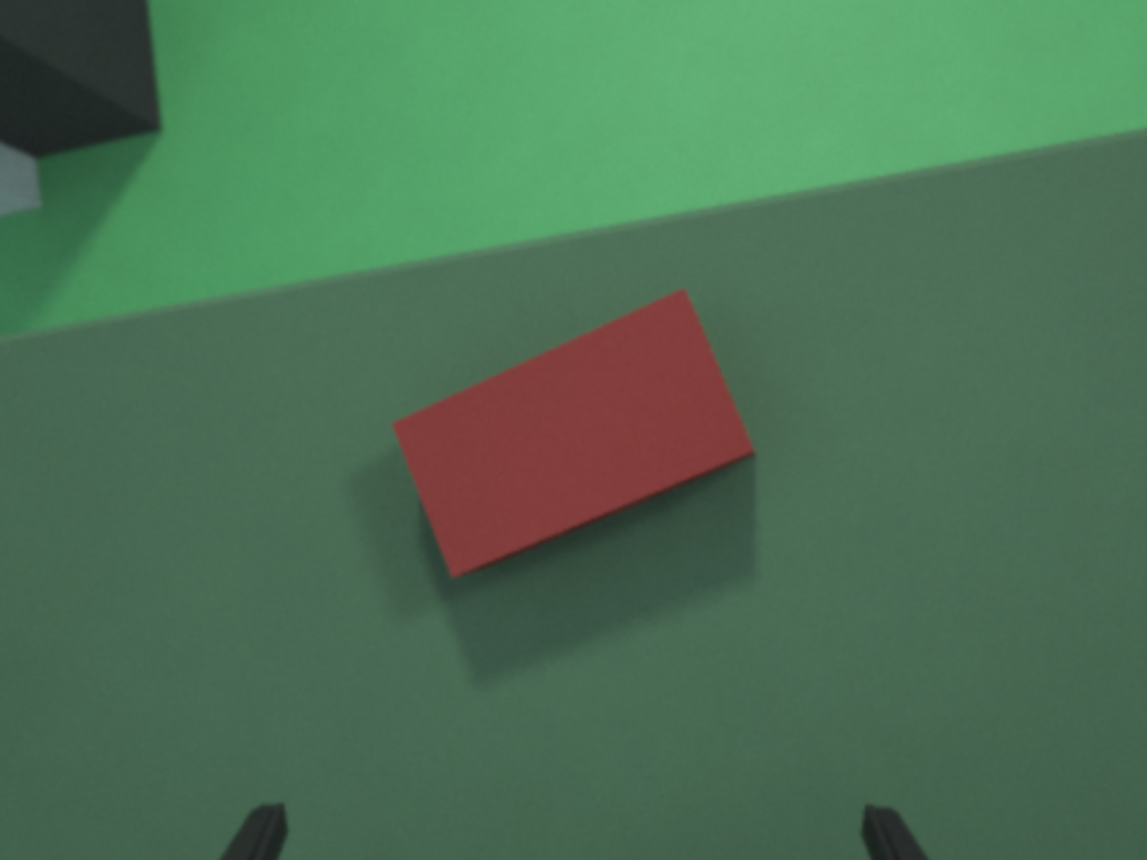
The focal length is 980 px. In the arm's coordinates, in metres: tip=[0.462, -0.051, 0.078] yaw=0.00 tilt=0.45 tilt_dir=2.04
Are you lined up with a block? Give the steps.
Block: at (573, 435)
Going straight down, the gripper lands at: (644, 714)
Error right in the image ≈ -0.011 m
Error up in the image ≈ 0.052 m
Image right, in the arm's axes = (cos(yaw), sin(yaw)) = (cos(0.00), sin(0.00)) = (1.000, 0.000)
Image up, in the arm's axes = (-sin(yaw), cos(yaw)) = (0.000, 1.000)
Move = error right × image right + error up × image up = -0.011 × (1.000, 0.000) + 0.052 × (0.000, 1.000) = (-0.011, 0.052) m
New position = tip + move = (0.462, -0.051) + (-0.011, 0.052) = (0.451, 0.001) m
Distance to move = √((-0.011)² + 0.052²) = 0.053 m
Lined up (within 0.02 m)? 0.053 ≥ 0.02, so no
